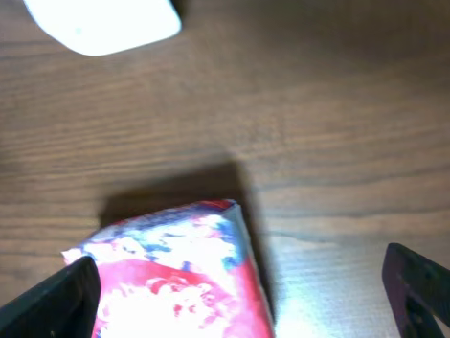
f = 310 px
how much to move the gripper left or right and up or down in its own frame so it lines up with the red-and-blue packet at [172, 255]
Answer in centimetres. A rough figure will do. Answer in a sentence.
To center the red-and-blue packet at [172, 255] on the tool axis, the gripper moves 4cm left and 7cm down.
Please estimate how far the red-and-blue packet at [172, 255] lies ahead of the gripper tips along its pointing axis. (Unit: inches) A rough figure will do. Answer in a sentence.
The approach depth from the fingertips to the red-and-blue packet at [172, 255] is about 3in.
